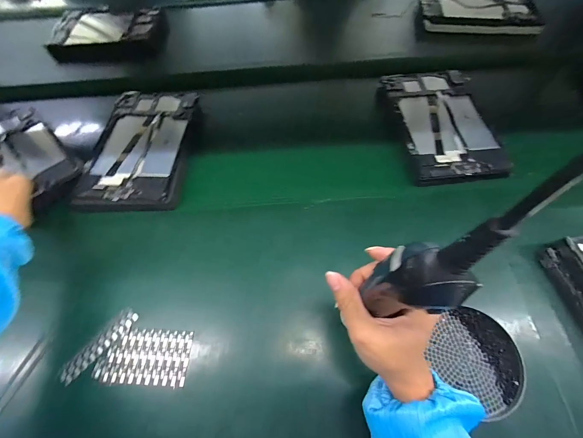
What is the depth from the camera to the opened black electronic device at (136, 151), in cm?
48.0
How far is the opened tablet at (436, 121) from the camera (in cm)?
48.8
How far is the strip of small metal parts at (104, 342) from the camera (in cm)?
35.1
